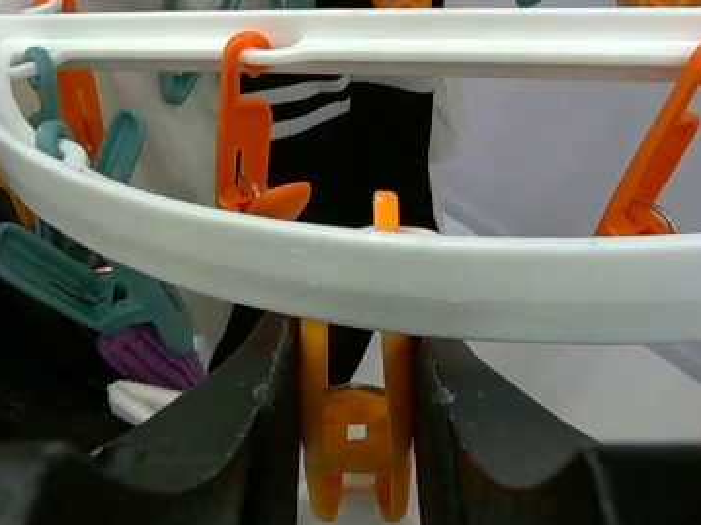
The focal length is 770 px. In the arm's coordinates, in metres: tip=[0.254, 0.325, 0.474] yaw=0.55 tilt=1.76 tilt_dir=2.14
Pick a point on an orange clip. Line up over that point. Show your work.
Orange clip: at (354, 426)
Going straight down, the gripper lands at: (355, 311)
Gap right in the image: about 0.000 m
Gap up in the image: about -0.029 m
Image right, in the arm's axes = (cos(yaw), sin(yaw)) = (cos(0.55), sin(0.55)) = (0.853, 0.523)
Image up, in the arm's axes = (-sin(yaw), cos(yaw)) = (-0.523, 0.853)
Move = gap right * image right + gap up * image up = 0.000 * (0.853, 0.523) + (-0.029) * (-0.523, 0.853) = (0.015, -0.025) m
New position = tip + move = (0.254, 0.325) + (0.015, -0.025) = (0.269, 0.300) m
Length of the move = sqrt(0.015^2 + (-0.025)^2) = 0.029 m
Lined up to begin with (within 0.02 m)? 0.029 >= 0.02, so no
